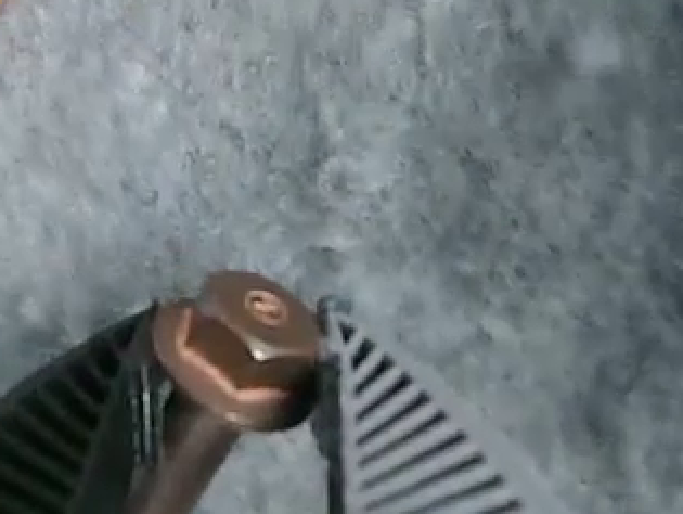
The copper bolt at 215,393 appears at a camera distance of 0.113 meters.
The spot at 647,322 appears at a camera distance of 0.161 meters.
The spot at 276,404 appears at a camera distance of 0.115 meters.
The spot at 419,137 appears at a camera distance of 0.165 meters.
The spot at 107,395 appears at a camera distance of 0.110 meters.
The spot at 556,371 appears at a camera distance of 0.163 meters.
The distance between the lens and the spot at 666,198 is 0.159 meters.
